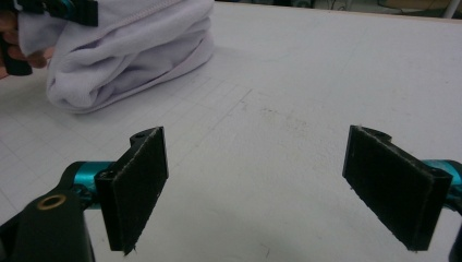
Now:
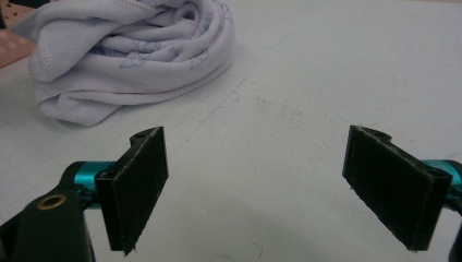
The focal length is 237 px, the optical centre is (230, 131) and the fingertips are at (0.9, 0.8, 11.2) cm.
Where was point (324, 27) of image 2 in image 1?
[326, 43]
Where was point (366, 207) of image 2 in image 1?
[367, 209]
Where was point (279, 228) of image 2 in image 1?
[285, 230]
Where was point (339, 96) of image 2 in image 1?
[342, 108]
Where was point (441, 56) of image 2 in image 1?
[439, 72]
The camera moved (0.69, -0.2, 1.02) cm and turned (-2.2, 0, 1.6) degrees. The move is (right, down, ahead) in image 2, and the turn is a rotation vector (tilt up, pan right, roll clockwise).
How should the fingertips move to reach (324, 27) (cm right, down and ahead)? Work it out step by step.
Match in image 1: (326, 43)
Lens distortion: small
Without the rotation = (326, 43) rotated by (2.2, 0, -1.6) degrees = (325, 30)
Parallax in y = 30 - 27 = 3 px, too small to triangulate
Estimated depth: about 30.6 cm
Right of the camera = (x - centre x) * depth / focal length = (324 - 230) * 30.6 / 237 = 12.1 cm
Down from the camera = (y - centre y) * depth / focal length = (27 - 131) * 30.6 / 237 = -13.4 cm
Offset = (right, down, depth) - fingertips = (12.1, -13.4, 30.6) - (0.9, 0.8, 11.2) = (11.2, -14.2, 19.4) cm
Would closing now pinch that exact spot? no
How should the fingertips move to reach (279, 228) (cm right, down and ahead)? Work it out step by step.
Match in image 1: (285, 230)
Lens distortion: small
Without the rotation = (285, 230) rotated by (2.2, 0, -1.6) degrees = (287, 218)
Parallax in y = 218 - 228 = -10 px
Pixels from centre = 218 - 131 = 87 px
Depth = (focal length * move down - pixels from centre * move ahead) / parallax = (237 * (-0.2) - 87 * 1.02) / (-10) = (-47.4 - 88.74) / (-10) = -136.14 / (-10) = 13.6 cm
Right of the camera = (x - centre x) * depth / focal length = (279 - 230) * 13.6 / 237 = 2.8 cm
Down from the camera = (y - centre y) * depth / focal length = (228 - 131) * 13.6 / 237 = 5.6 cm
Offset = (right, down, depth) - fingertips = (2.8, 5.6, 13.6) - (0.9, 0.8, 11.2) = (1.9, 4.8, 2.4) cm
Would closing now pinch that exact spot? no
